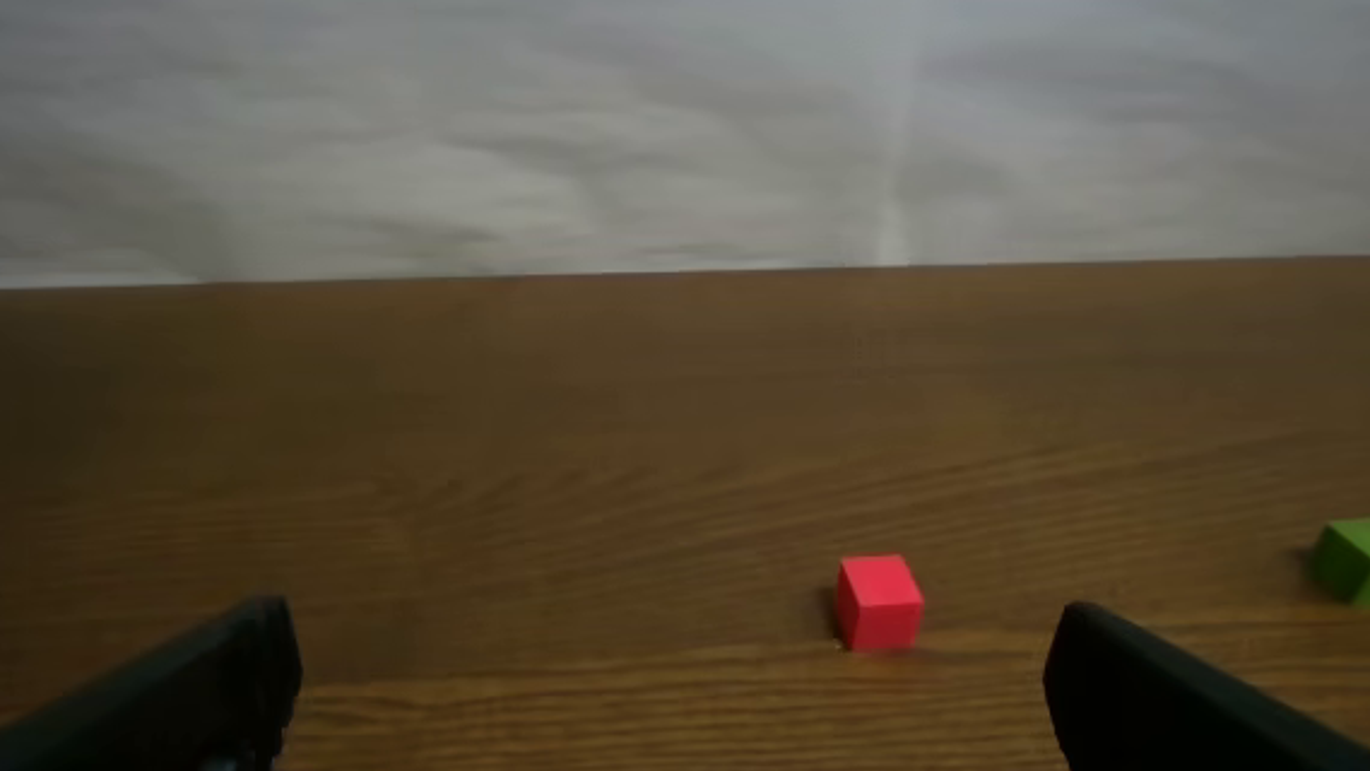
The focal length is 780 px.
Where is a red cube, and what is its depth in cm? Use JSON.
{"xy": [880, 603], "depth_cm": 30.3}
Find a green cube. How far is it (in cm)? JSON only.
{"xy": [1366, 560], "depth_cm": 33.6}
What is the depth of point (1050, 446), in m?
0.44
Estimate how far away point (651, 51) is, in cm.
57.4
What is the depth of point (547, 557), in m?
0.36
